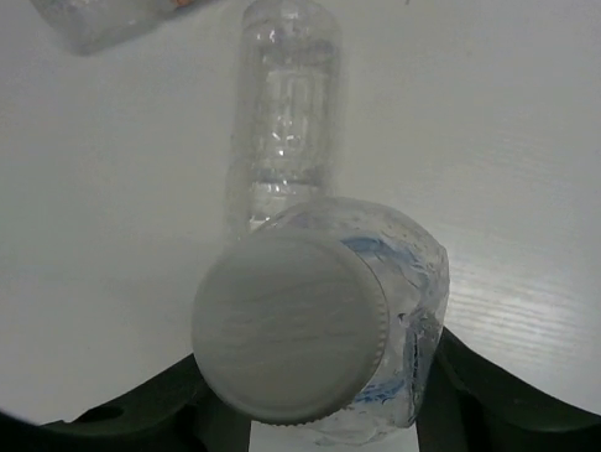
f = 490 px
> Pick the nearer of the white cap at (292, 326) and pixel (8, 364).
white cap at (292, 326)
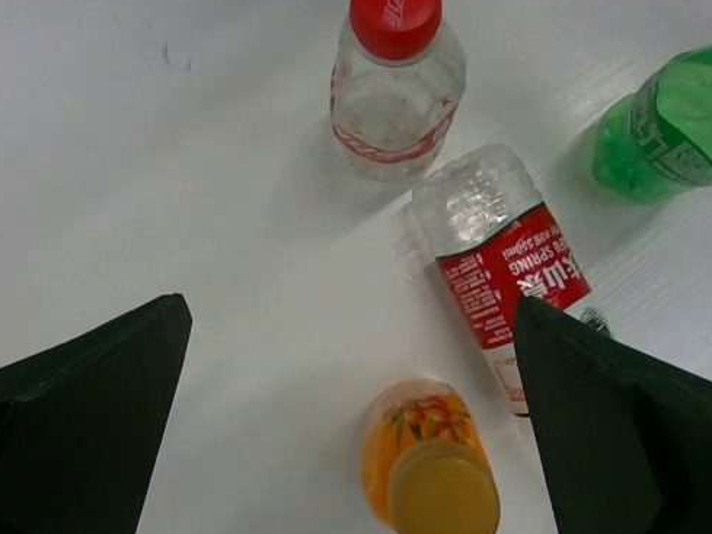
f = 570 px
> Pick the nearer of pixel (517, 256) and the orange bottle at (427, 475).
orange bottle at (427, 475)
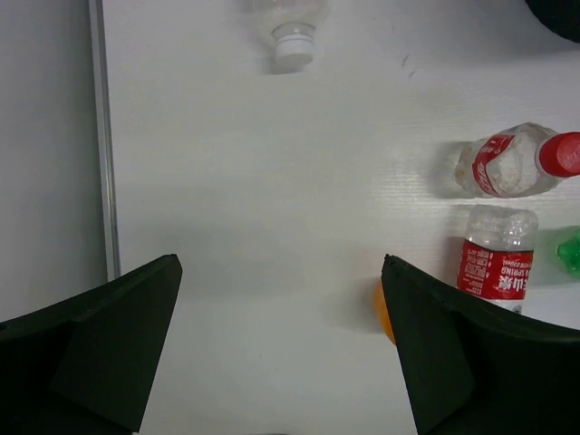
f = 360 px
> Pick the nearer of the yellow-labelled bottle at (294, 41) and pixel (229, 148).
yellow-labelled bottle at (294, 41)
